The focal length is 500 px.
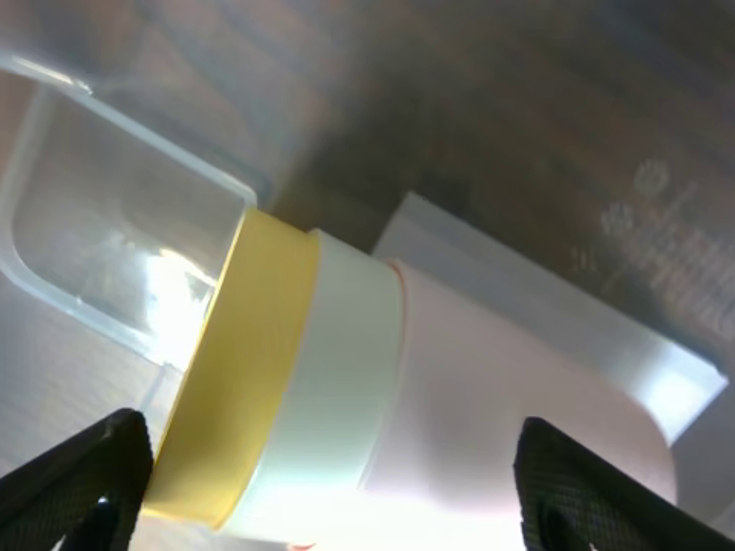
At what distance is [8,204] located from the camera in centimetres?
15.8

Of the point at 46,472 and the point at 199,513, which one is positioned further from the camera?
the point at 199,513

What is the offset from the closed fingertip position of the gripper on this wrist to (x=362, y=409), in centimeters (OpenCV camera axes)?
(0.7, -0.7, 0.6)

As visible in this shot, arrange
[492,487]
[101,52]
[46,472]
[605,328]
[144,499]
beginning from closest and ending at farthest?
[46,472] < [144,499] < [492,487] < [101,52] < [605,328]

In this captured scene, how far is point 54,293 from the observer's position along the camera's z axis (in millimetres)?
168

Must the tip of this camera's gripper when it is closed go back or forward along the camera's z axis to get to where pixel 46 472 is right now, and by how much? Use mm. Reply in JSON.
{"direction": "back", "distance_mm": 27}

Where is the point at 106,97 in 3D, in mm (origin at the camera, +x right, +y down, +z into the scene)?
(-82, -56, 150)

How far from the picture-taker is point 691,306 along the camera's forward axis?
171 millimetres

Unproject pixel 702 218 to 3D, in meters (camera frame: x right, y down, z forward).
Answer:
(0.104, -0.018, 0.163)

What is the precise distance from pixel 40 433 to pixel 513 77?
0.213m

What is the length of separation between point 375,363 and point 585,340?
10.0 centimetres

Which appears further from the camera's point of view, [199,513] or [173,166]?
[173,166]

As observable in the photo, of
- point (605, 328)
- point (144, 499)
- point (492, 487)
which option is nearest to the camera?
point (144, 499)

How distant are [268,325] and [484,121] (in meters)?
0.097

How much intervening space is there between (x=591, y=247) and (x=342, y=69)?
97 mm

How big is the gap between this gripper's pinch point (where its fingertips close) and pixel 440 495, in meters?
0.031

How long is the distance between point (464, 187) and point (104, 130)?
4.58 inches

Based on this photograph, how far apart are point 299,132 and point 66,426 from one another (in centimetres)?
14.4

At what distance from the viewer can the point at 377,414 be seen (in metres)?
0.102

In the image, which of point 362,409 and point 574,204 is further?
point 574,204

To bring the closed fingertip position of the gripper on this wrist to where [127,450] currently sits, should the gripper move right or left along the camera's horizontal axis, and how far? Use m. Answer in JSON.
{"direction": "left", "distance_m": 0.034}

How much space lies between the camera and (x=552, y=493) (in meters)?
0.080

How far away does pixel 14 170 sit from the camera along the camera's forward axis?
155 mm

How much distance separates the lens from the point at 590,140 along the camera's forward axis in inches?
6.12

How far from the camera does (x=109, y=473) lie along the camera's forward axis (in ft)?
0.253

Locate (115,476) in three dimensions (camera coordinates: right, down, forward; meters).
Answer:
(-0.042, 0.033, 0.079)

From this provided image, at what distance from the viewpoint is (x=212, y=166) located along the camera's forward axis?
0.156m
